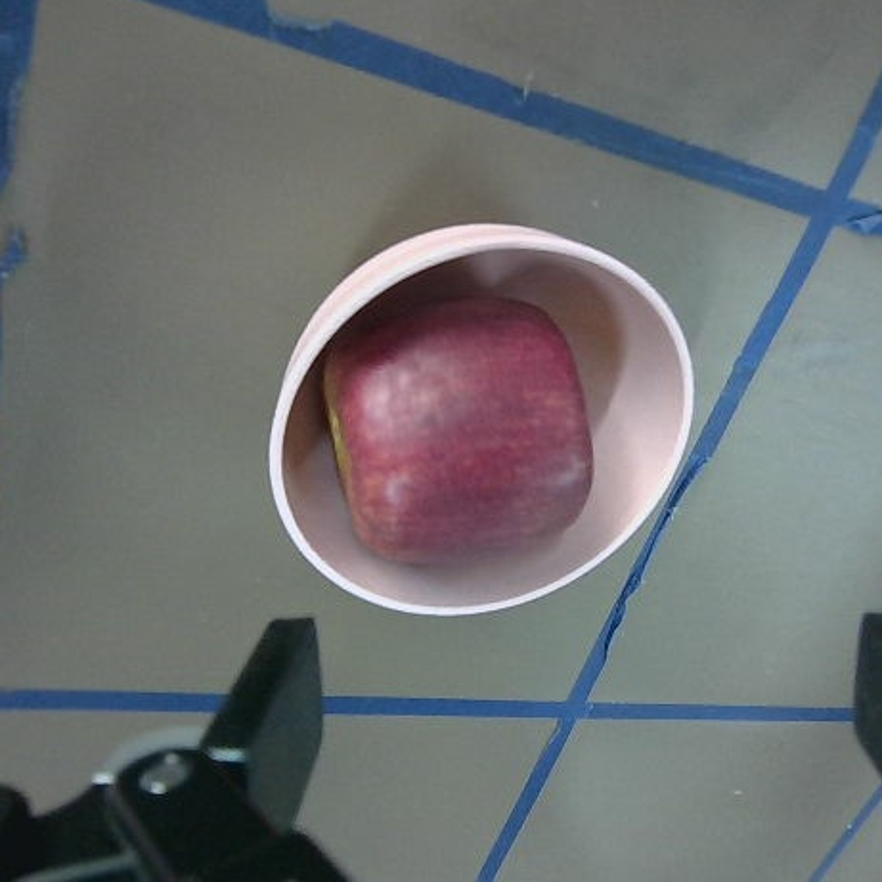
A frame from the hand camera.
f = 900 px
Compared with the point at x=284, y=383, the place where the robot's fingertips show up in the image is lower.
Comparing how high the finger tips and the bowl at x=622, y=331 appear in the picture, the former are lower.
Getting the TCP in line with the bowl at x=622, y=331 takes 2 centimetres to the right and 4 centimetres up.
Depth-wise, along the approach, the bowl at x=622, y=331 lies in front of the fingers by 12 centimetres.
